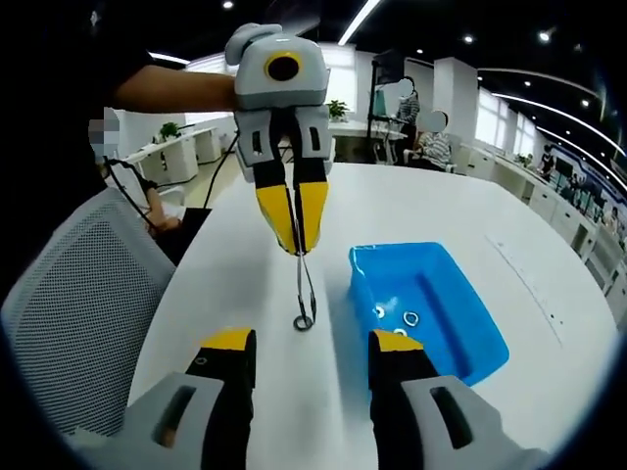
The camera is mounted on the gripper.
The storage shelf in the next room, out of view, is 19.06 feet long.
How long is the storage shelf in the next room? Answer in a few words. 19.06 feet
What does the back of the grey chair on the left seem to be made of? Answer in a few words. Woven mesh
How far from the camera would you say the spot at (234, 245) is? ~302 mm
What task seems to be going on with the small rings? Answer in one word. Sorting
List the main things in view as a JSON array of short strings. ["blue bin", "white table", "metal rings", "gripper with yellow parts", "mesh-backed chair", "potted plants", "people", "ceiling lights"]
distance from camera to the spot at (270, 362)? ~162 mm
